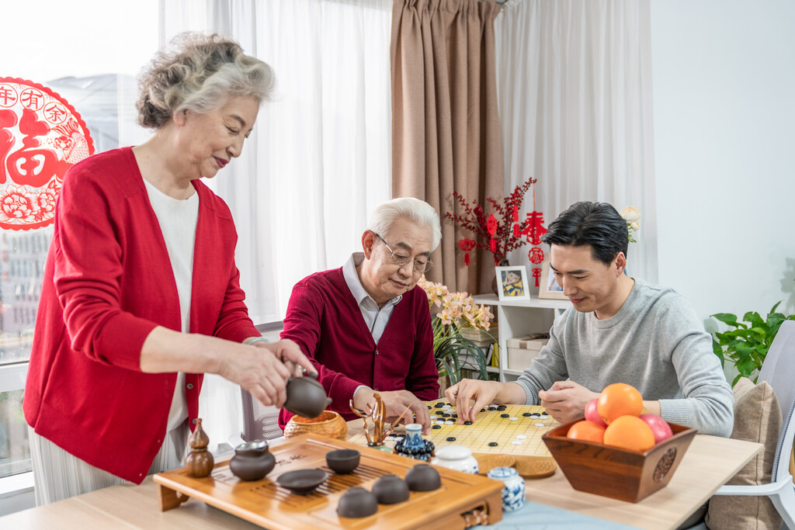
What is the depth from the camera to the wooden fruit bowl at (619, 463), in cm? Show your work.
Opposite edges: (542, 435), (696, 435)
Physical size parallel to the image plane ≈ 28.3 cm
Size in pixels = 696 − 542 = 154 px
Focal length ≈ 650 px
Depth = focal length × physical size ÷ size in pixels = 650 × 28.3 ÷ 154 = 119.4 cm
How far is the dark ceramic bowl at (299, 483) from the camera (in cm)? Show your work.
Opposite edges: (276, 478), (327, 478)
Physical size parallel to the image plane ≈ 8.7 cm
Size in pixels = 327 − 276 = 51 px
Depth = focal length × physical size ÷ size in pixels = 650 × 8.7 ÷ 51 = 110.9 cm
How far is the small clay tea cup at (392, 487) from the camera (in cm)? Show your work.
Opposite edges: (371, 489), (408, 489)
Physical size parallel to the image plane ≈ 6.1 cm
Size in pixels = 408 − 371 = 37 px
Depth = focal length × physical size ÷ size in pixels = 650 × 6.1 ÷ 37 = 107.2 cm
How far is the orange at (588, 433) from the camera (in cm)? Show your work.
Opposite edges: (569, 428), (604, 434)
Physical size parallel to the image plane ≈ 6.7 cm
Size in pixels = √((604 − 569)² + (434 − 428)²) = 36 px
Depth = focal length × physical size ÷ size in pixels = 650 × 6.7 ÷ 36 = 121.0 cm
